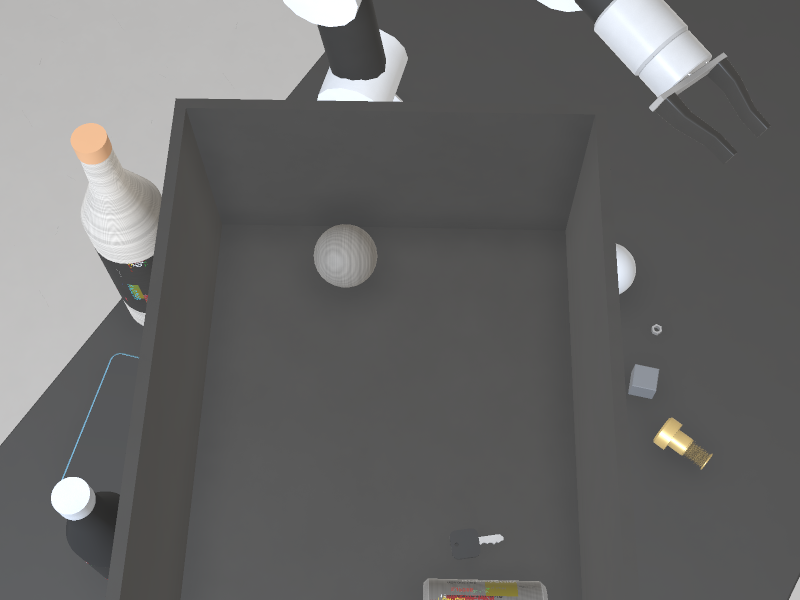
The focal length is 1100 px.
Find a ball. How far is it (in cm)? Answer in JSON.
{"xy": [345, 255], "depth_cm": 112.4}
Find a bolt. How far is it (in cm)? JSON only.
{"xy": [680, 442], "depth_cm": 107.6}
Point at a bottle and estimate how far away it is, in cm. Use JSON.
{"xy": [118, 216], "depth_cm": 97.4}
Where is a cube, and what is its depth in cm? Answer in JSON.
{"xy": [643, 381], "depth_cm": 110.4}
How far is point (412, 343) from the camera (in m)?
1.148
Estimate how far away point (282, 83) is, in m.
2.092
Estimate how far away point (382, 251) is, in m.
1.196
